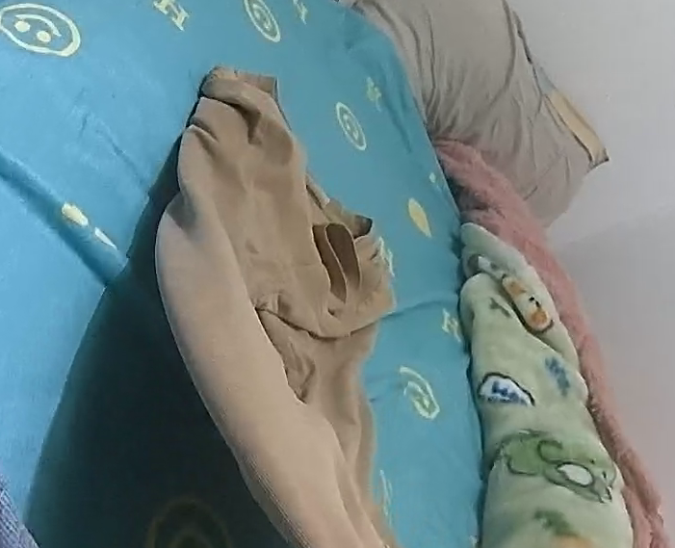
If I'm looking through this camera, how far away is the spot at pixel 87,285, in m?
0.416 metres.
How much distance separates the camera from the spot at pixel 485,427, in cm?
The spot at pixel 485,427 sits about 93.9 centimetres away.
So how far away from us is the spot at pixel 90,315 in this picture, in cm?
Approximately 40.9 centimetres.
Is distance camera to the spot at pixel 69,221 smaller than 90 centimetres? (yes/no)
yes
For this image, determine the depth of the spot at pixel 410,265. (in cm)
Roughly 98.4 centimetres.
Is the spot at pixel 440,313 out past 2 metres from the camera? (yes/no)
no
